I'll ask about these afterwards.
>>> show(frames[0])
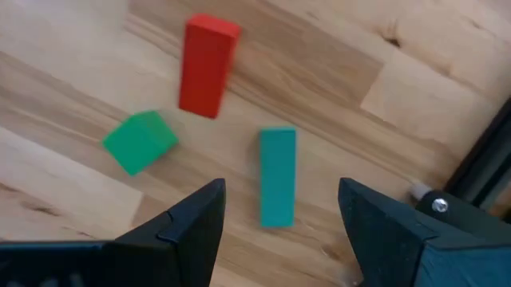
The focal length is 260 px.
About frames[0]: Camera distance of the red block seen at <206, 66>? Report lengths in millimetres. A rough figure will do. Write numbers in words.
one hundred sixty-five millimetres
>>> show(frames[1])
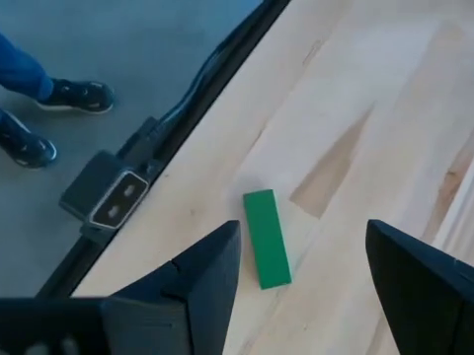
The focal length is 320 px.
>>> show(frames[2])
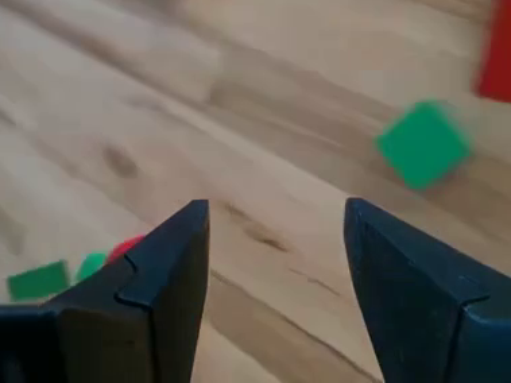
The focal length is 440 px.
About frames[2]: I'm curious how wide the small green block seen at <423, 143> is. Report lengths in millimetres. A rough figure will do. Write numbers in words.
thirty-three millimetres
